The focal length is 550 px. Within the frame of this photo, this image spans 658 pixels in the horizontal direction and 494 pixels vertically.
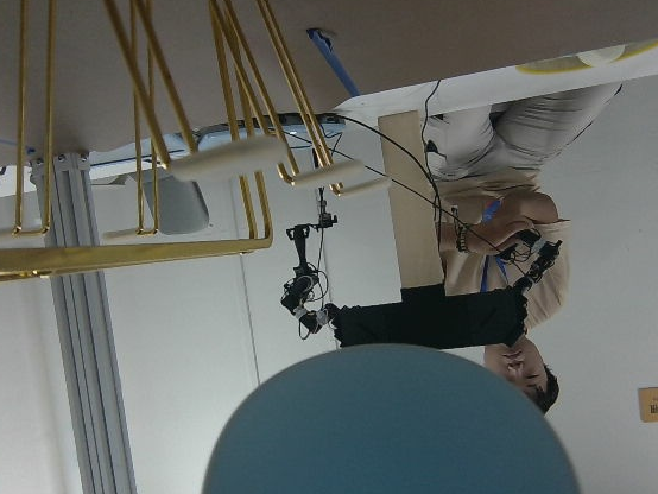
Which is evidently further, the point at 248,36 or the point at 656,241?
the point at 656,241

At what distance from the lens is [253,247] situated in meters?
0.271

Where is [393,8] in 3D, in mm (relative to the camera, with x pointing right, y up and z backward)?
(50, 183, -426)

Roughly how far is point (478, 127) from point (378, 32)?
1.039 metres

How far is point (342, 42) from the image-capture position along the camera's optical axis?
0.477 meters

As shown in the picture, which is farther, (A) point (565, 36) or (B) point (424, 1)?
(A) point (565, 36)

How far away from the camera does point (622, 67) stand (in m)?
1.091

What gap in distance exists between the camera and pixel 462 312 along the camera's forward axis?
48.25 inches

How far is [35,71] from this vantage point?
17.85 inches

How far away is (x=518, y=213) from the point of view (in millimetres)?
1580

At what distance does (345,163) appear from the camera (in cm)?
19.1

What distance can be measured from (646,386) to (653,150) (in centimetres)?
100.2

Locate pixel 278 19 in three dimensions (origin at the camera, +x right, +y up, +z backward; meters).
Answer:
(-0.038, 0.170, -0.417)

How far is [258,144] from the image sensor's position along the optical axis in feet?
0.427

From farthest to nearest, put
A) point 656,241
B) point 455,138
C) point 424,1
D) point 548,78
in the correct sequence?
point 656,241 → point 455,138 → point 548,78 → point 424,1

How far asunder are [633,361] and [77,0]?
8.281 ft

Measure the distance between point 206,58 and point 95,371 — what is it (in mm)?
452
